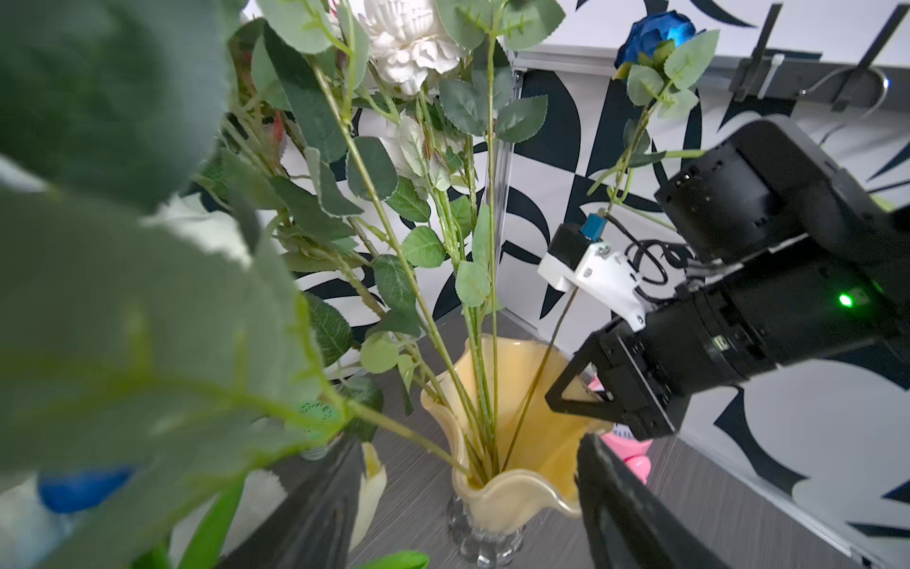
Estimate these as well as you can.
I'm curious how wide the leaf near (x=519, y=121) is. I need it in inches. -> 1.4 in
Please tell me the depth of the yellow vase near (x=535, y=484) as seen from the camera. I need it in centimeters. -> 20.9 cm
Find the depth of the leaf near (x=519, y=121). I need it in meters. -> 0.225 m
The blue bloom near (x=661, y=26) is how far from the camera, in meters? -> 0.288 m
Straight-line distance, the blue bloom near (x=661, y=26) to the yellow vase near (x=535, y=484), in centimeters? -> 37.3 cm
